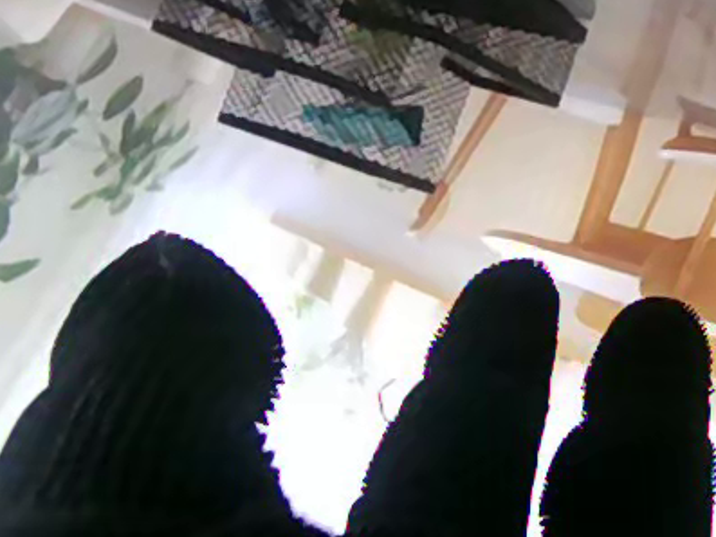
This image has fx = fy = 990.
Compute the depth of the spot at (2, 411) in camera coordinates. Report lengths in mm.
1047 mm
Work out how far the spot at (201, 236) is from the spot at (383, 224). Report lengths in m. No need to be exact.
0.21 m
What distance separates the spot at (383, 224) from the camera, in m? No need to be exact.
0.82 m
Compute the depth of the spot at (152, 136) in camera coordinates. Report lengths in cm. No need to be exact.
107 cm
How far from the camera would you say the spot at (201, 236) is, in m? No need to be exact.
0.96 m
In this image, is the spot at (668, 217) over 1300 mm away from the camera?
No
